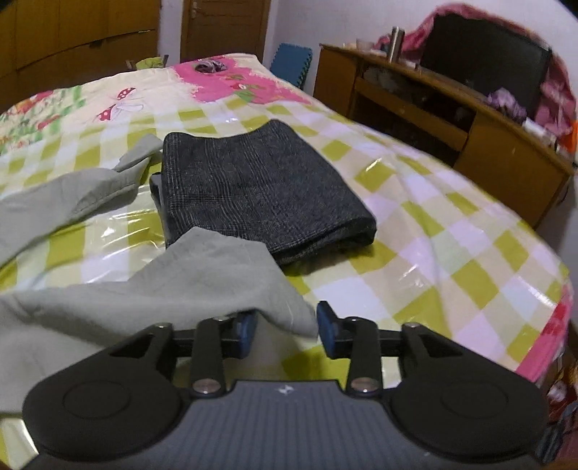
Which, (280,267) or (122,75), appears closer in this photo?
(280,267)

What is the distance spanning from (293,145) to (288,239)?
0.543 ft

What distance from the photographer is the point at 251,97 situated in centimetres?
64.2

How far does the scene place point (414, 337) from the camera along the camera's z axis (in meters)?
0.08

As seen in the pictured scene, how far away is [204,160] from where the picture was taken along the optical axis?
0.28 meters

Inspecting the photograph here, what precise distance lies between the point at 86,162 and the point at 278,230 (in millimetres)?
364

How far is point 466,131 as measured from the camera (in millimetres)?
712

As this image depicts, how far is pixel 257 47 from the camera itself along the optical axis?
7.719 feet

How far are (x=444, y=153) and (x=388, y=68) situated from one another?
425 mm

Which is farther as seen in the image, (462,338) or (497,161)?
(497,161)

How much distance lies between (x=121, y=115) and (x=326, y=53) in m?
1.19

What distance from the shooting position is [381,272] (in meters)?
0.26

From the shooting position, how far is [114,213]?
27.4 centimetres

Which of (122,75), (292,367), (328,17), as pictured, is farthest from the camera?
(328,17)

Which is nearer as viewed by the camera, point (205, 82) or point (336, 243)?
point (336, 243)

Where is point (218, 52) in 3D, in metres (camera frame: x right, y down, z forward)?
(-0.685, -1.956, 2.201)

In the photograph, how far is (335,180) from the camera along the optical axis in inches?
12.07

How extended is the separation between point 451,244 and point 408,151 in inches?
10.22

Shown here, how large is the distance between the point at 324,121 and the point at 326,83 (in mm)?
952

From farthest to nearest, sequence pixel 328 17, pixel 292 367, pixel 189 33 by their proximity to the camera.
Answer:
pixel 189 33 > pixel 328 17 > pixel 292 367

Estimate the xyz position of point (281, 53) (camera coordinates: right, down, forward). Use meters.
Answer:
(-0.033, -1.865, 2.167)

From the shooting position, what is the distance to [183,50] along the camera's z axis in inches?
79.08

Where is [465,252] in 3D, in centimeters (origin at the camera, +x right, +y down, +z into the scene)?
(22.3, 1.1, 27.9)
